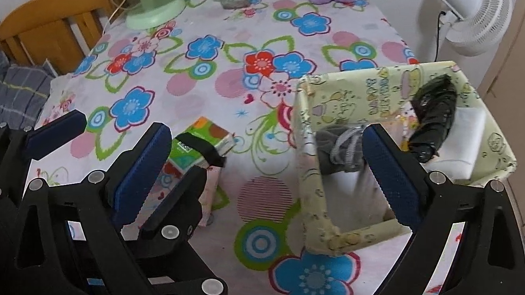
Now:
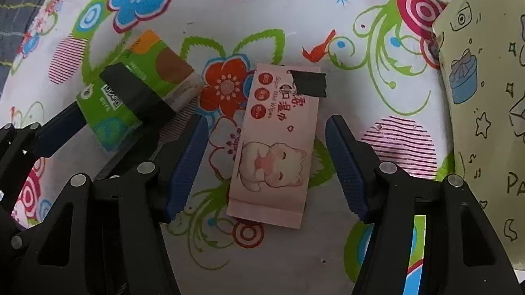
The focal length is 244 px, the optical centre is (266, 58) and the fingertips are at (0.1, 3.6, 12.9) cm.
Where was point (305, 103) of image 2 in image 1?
[212, 169]
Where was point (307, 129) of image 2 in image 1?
[213, 181]
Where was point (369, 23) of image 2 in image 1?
[255, 126]
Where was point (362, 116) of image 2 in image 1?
[244, 176]
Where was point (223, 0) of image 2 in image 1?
[177, 116]
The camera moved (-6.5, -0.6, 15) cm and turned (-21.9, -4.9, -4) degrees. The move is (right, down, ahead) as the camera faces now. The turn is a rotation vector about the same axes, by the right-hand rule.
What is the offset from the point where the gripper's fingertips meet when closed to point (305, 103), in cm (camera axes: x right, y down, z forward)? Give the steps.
Same point in image 1: (212, 169)
Lens distortion: too large to triangulate
Depth ~ 13.2 cm
Right of the camera = (x - centre x) * depth / focal length = (305 - 266) * 13.2 / 244 = 2.1 cm
Down from the camera = (y - centre y) * depth / focal length = (103 - 58) * 13.2 / 244 = 2.4 cm
From the fingertips = (right, down, depth) - fingertips = (2.1, 2.4, 13.2) - (0.1, 3.6, 12.9) = (2.0, -1.2, 0.3) cm
Would closing now pinch that exact spot? maybe
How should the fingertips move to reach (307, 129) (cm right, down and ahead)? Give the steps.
Same point in image 1: (213, 181)
Lens distortion: too large to triangulate
Depth ~ 12.4 cm
Right of the camera ~ 2.2 cm
Down from the camera ~ 3.8 cm
From the fingertips = (right, down, depth) - fingertips = (2.2, 3.8, 12.4) - (0.1, 3.6, 12.9) = (2.1, 0.2, -0.5) cm
Would closing now pinch that exact spot? maybe
